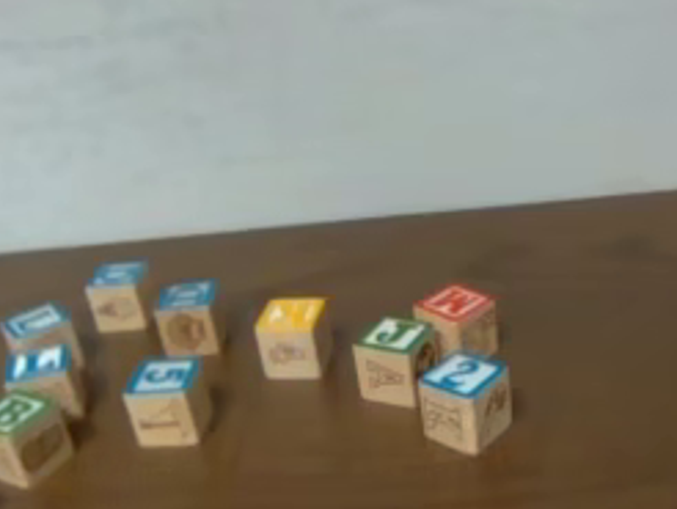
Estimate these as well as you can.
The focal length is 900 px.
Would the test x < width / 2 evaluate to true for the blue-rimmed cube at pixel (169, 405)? Yes
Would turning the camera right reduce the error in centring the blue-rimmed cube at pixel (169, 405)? No
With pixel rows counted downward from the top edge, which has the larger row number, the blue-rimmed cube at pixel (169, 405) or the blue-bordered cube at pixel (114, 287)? The blue-rimmed cube
